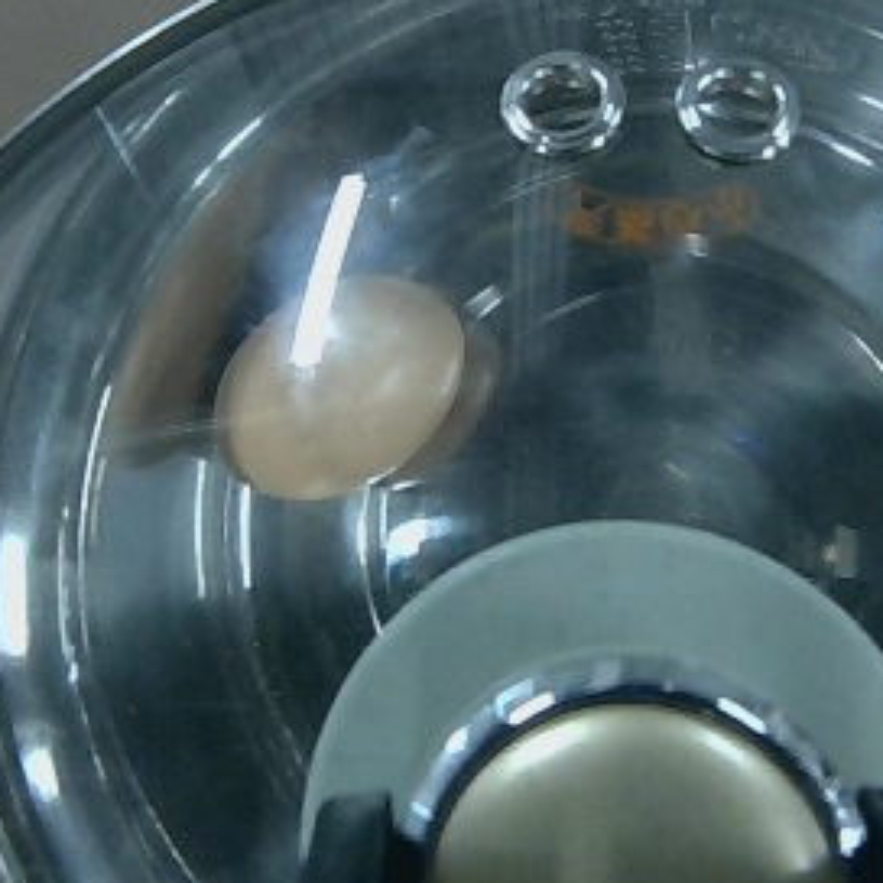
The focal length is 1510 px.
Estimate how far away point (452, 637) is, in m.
0.17
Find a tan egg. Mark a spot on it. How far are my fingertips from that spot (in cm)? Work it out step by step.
Where the fingertips would meet: at (620, 878), depth ≈ 16.0 cm
Tan egg: at (326, 407), depth ≈ 30.4 cm
Forward = object depth - fingertip depth = 30.4 - 16.0 = 14.4 cm
Right of the fingertips ≈ -4.9 cm
Down from the fingertips ≈ -4.3 cm
Distance = √(forward² + right² + down²) = √(14.4² + (-4.9)² + (-4.3)²) = 15.8 cm
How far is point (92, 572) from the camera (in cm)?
26.9
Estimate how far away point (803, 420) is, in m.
0.32
